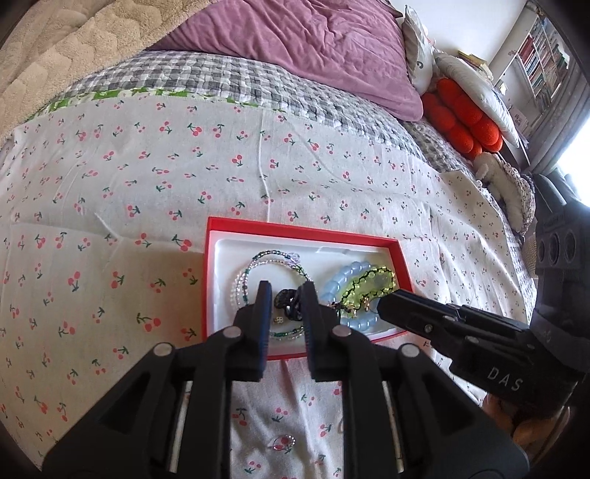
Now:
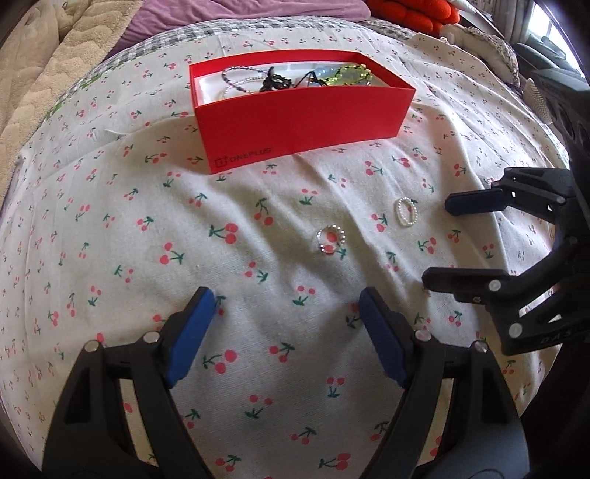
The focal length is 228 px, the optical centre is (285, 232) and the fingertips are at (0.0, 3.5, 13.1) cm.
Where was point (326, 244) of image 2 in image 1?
[278, 444]
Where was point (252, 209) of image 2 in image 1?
[232, 411]
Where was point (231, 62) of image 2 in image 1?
[261, 228]
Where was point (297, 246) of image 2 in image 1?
[258, 442]
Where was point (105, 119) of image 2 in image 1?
[98, 193]
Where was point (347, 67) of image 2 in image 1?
[376, 271]
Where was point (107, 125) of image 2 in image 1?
[99, 208]
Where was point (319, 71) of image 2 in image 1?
[347, 271]
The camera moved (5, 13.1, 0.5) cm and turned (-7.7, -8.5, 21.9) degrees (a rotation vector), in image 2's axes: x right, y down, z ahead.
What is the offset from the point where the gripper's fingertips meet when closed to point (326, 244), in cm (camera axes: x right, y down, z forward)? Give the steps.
Same point in image 1: (278, 444)
Lens distortion: too large to triangulate
Depth ≈ 13.2 cm
Right of the camera = (x - centre x) × depth / focal length = (326 - 285) × 13.2 / 228 = 2.4 cm
Down from the camera = (y - centre y) × depth / focal length = (244 - 232) × 13.2 / 228 = 0.7 cm
From the fingertips = (right, down, depth) - fingertips = (2.4, 0.7, 13.2) - (0.0, 3.5, 13.1) = (2.4, -2.8, 0.1) cm
Between the fingers? no
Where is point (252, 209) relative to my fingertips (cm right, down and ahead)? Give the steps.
Same point in image 1: (232, 411)
Lens distortion: too large to triangulate
Depth ≈ 13.9 cm
Right of the camera = (x - centre x) × depth / focal length = (252 - 285) × 13.9 / 228 = -2.0 cm
Down from the camera = (y - centre y) × depth / focal length = (209 - 232) × 13.9 / 228 = -1.4 cm
From the fingertips = (right, down, depth) - fingertips = (-2.0, -1.4, 13.9) - (0.0, 3.5, 13.1) = (-2.0, -4.9, 0.8) cm
Between the fingers? no
